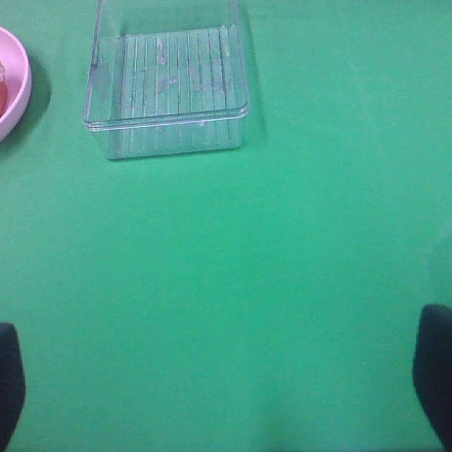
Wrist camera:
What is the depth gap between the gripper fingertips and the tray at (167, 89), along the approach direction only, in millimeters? 394 millimeters
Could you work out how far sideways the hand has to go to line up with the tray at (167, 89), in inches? 1.2 inches left
